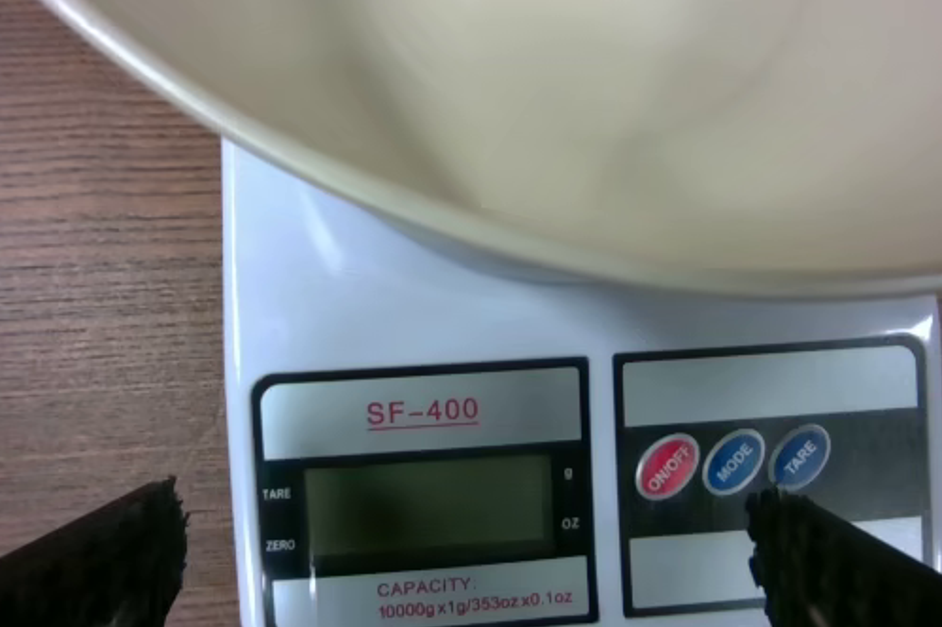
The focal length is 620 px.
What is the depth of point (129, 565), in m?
0.080
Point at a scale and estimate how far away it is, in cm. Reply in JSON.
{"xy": [508, 437], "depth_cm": 12.5}
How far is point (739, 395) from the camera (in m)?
0.128
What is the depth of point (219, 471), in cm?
14.0
